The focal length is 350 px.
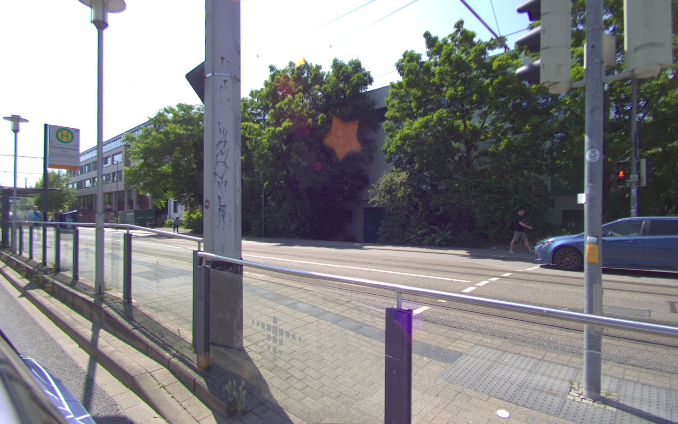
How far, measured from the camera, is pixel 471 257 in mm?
13508

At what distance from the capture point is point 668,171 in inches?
518

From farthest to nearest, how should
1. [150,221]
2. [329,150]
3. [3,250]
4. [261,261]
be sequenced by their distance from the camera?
[150,221] → [329,150] → [3,250] → [261,261]

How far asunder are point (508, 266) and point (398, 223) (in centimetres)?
811

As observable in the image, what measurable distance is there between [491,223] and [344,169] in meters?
10.2

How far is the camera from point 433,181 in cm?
1905

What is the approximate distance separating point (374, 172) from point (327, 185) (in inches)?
225

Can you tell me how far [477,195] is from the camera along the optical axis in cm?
1515

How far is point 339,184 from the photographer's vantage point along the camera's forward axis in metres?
24.6

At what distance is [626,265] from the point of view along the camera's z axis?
8673 millimetres

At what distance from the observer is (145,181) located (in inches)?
1192

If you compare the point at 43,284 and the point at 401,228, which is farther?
the point at 401,228

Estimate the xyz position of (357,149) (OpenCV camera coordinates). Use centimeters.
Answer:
(189, -475, 2797)

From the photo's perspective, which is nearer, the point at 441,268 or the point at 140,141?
the point at 441,268

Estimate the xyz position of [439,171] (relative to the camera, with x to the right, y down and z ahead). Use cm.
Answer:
(489, -177, 1626)

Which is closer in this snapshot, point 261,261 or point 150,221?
point 261,261

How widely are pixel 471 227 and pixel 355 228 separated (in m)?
11.7

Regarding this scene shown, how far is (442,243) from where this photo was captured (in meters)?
16.6

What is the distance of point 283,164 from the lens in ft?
75.2

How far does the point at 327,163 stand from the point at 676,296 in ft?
62.3

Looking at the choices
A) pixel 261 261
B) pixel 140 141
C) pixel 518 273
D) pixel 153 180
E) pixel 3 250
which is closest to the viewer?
pixel 518 273

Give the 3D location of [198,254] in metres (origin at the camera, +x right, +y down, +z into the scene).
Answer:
(-5.01, 1.56, 13.04)

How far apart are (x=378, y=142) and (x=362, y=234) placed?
23.1ft
